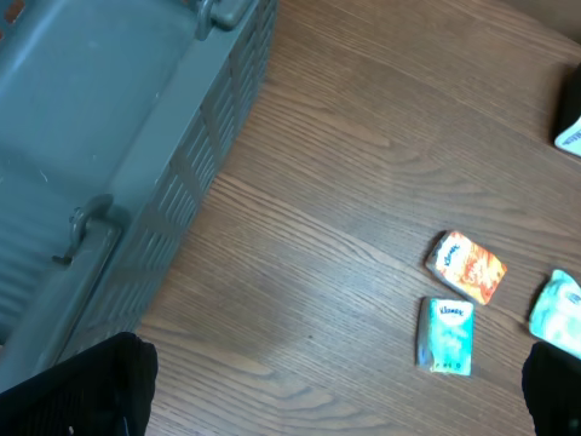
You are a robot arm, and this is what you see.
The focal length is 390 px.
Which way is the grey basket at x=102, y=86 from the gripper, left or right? Left.
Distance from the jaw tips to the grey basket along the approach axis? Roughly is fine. 34 centimeters.
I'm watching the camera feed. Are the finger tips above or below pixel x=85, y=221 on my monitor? Below.
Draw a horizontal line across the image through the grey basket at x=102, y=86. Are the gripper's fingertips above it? No.
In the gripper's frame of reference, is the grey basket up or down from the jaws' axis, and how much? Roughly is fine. Up: 2 centimeters.
